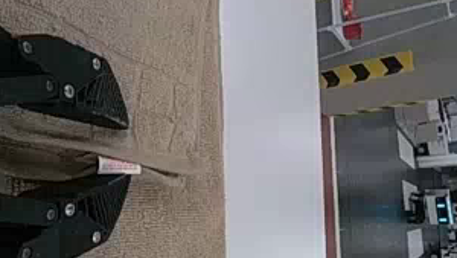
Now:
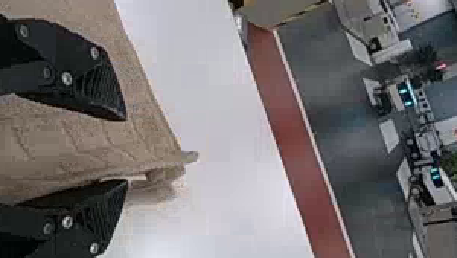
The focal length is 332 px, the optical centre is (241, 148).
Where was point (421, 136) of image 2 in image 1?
[447, 255]
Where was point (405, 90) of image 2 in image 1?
[443, 205]
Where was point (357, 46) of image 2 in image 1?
[405, 146]
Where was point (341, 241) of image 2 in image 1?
out of view
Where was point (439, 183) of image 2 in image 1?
out of view
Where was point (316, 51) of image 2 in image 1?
[364, 143]
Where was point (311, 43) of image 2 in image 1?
[362, 134]
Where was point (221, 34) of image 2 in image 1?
[309, 213]
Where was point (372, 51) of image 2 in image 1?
[418, 154]
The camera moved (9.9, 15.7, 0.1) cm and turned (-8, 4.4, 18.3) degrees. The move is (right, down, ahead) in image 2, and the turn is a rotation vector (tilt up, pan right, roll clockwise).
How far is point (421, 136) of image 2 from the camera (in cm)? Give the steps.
Same point in image 1: (447, 255)
Lens distortion: small
Without the rotation = (447, 255) rotated by (8, -4.4, -18.3) degrees = (424, 142)
Disparity in y = 142 − 136 = 6 px, too small to triangulate
Estimated depth ≈ 826.9 cm
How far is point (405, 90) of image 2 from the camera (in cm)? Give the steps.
Same point in image 1: (443, 205)
Lens distortion: small
Without the rotation = (443, 205) rotated by (8, -4.4, -18.3) degrees = (410, 98)
Disparity in y = 98 − 90 = 8 px, too small to triangulate
Estimated depth ≈ 611.1 cm
